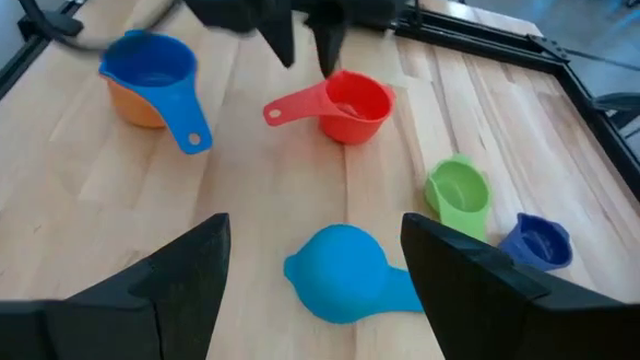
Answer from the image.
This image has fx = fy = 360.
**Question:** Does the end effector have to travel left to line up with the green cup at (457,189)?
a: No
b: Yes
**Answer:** a

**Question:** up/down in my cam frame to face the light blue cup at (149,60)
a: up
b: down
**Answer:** a

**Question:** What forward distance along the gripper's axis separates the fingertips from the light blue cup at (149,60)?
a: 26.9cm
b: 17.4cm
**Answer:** a

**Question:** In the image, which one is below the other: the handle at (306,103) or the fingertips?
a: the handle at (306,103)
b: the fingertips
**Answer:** b

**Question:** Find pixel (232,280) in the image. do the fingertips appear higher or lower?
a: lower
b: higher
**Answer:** b

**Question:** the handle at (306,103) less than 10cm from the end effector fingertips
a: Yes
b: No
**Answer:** b

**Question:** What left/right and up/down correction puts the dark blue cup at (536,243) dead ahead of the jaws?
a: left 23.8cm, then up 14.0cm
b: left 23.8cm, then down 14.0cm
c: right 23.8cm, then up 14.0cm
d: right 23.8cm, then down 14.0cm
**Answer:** d

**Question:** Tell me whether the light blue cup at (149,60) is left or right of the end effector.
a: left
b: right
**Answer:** a

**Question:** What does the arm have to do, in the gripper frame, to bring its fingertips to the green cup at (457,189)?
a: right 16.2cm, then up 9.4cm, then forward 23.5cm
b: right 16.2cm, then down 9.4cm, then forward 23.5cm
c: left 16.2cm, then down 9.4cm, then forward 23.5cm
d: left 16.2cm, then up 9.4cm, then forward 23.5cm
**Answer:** b

